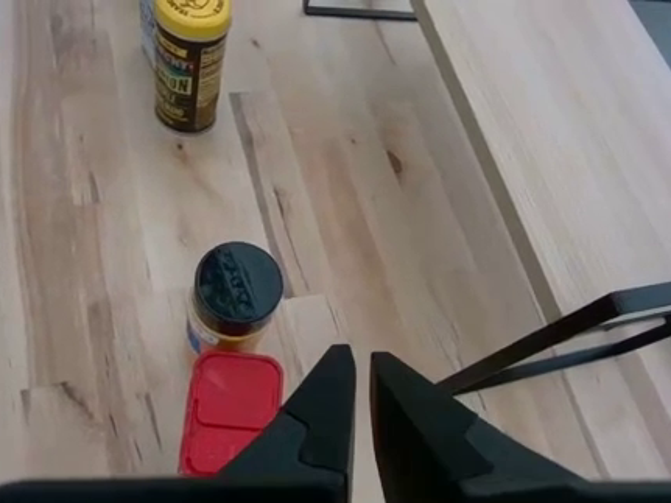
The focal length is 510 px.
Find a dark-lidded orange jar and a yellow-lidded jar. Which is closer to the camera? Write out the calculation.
Dark-lidded orange jar: pixel (238, 288), depth: about 25.1 cm
Yellow-lidded jar: pixel (193, 64), depth: about 34.7 cm
Compare the depths: 25.1 < 34.7
Closer: dark-lidded orange jar
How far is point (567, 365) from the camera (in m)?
0.42
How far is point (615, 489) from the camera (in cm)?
3.5
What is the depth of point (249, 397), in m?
0.26
